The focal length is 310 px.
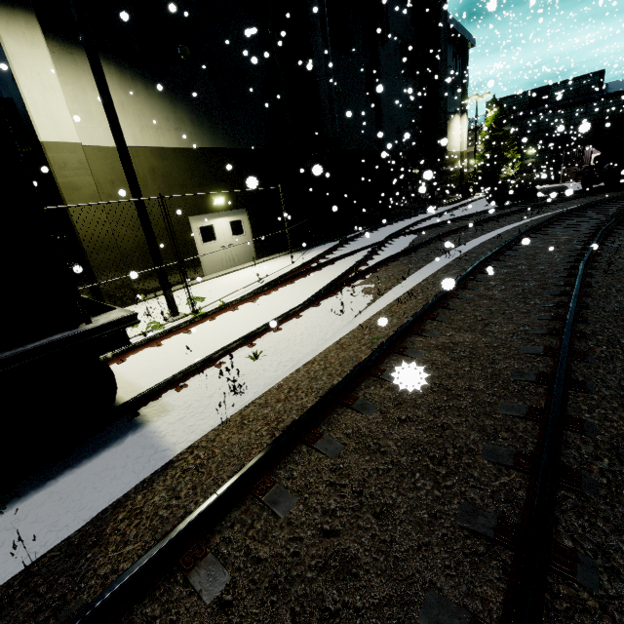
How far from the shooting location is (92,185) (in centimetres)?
954

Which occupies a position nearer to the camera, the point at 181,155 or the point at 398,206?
the point at 181,155

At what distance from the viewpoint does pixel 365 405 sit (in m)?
3.73

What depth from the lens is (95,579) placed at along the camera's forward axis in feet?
7.64

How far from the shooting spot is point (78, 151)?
9.20 metres

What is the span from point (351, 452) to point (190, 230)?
11.9 metres

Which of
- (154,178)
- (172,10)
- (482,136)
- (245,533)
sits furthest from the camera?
(482,136)

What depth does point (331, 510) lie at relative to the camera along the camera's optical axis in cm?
259

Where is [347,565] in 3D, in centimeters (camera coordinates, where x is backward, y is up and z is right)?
(-219, -178, 25)

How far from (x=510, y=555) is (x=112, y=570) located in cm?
287

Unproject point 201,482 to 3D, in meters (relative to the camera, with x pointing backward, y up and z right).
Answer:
(-3.05, -1.66, -1.08)

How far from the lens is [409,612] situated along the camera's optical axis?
1896 millimetres

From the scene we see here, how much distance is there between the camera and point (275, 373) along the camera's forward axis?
487 centimetres

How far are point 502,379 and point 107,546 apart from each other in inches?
173

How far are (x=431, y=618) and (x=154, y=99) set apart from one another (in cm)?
1453

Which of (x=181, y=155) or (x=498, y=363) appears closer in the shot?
(x=498, y=363)

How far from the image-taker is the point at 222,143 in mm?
13266

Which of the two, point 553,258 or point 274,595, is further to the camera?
point 553,258

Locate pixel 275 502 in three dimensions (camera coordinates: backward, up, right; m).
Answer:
(-2.69, -1.64, -0.32)

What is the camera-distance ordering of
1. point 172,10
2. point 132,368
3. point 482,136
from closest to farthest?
point 132,368 → point 172,10 → point 482,136

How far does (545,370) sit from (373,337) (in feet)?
7.91

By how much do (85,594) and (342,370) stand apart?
3315 millimetres

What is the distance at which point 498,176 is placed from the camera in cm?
3403
